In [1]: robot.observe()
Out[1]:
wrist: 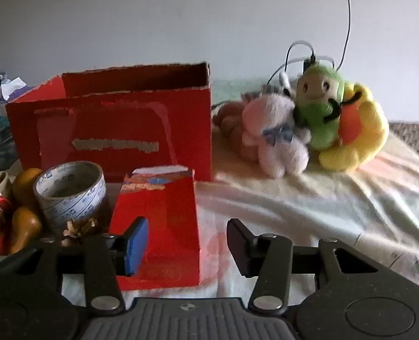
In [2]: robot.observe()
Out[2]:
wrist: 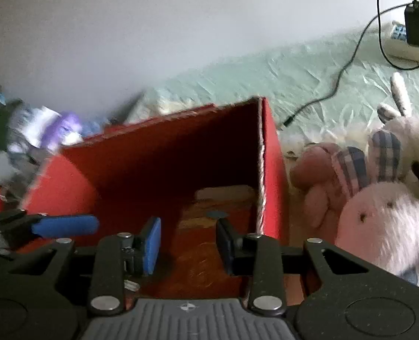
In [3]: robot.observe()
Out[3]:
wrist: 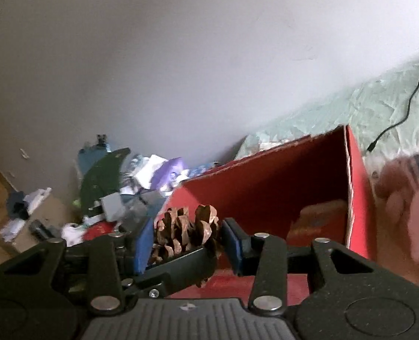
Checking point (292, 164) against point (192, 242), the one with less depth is point (192, 242).
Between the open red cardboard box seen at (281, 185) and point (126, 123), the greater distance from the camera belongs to point (126, 123).
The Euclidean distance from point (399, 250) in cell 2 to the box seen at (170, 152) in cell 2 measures 10.2 inches.
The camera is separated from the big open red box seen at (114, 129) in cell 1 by 13.5 inches.
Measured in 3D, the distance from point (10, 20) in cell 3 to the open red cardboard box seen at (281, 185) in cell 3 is 51.0 inches.
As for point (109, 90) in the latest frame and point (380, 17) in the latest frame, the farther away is point (109, 90) in the latest frame.
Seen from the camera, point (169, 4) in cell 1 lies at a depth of 29.4 inches.
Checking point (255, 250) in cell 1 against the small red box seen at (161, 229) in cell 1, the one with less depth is point (255, 250) in cell 1.
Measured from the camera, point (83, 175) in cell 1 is 12.7 inches away.
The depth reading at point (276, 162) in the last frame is 15.0 inches.
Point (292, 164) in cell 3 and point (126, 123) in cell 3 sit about 30.9 inches from each other.
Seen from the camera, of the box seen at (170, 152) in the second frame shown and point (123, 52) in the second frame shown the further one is point (123, 52) in the second frame shown.
